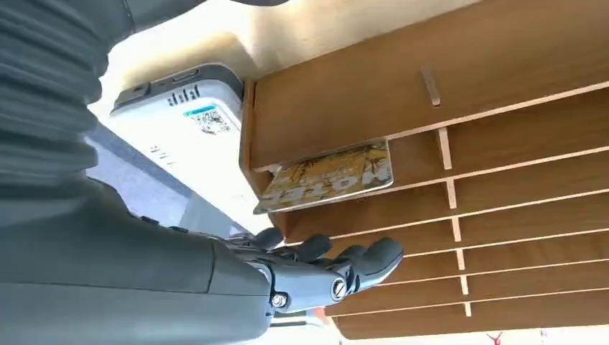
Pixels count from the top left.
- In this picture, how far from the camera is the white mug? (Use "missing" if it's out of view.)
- missing
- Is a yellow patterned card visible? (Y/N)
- Y
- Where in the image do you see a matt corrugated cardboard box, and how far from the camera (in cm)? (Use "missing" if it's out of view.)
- missing
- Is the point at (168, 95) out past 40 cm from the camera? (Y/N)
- N
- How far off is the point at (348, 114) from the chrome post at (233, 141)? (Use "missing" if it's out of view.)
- missing
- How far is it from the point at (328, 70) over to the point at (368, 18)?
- Around 3.5 cm
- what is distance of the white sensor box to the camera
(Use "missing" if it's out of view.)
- Around 19.8 cm
